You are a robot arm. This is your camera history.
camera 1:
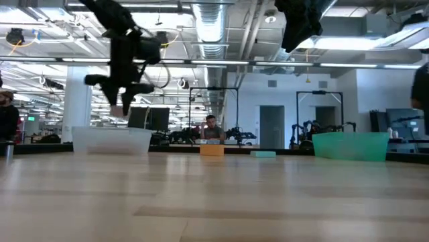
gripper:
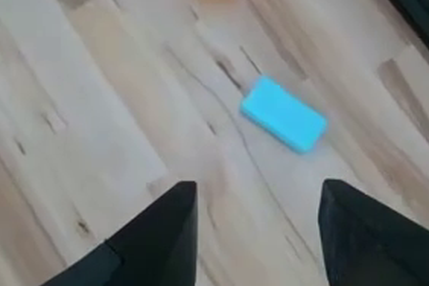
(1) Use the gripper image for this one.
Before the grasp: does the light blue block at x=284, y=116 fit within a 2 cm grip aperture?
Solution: no
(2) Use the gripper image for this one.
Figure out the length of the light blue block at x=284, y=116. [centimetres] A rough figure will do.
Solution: I'd put the light blue block at x=284, y=116 at 6 cm.
